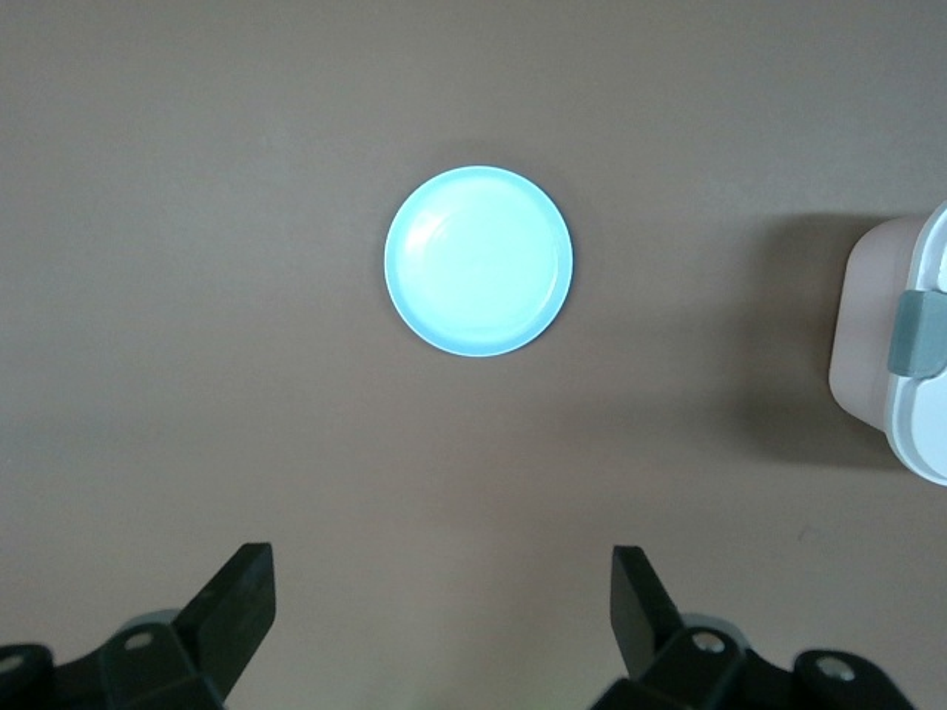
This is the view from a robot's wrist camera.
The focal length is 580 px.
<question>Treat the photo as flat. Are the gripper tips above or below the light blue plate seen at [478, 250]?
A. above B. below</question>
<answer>B</answer>
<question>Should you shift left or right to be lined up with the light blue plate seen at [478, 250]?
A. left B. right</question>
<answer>B</answer>
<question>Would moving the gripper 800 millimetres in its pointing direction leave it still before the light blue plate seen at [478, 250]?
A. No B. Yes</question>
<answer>A</answer>
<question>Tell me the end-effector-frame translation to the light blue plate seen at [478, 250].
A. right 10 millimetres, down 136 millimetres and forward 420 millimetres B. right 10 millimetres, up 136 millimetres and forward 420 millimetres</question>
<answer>B</answer>
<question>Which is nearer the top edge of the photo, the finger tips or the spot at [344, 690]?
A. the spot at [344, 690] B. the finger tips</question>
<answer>B</answer>
